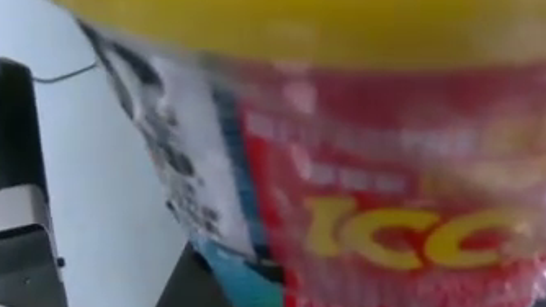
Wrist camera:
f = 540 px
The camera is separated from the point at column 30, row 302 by 464 mm.
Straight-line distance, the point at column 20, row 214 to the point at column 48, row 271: 63 mm.
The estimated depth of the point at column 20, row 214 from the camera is 509 mm.
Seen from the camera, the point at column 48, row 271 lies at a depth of 485 mm.
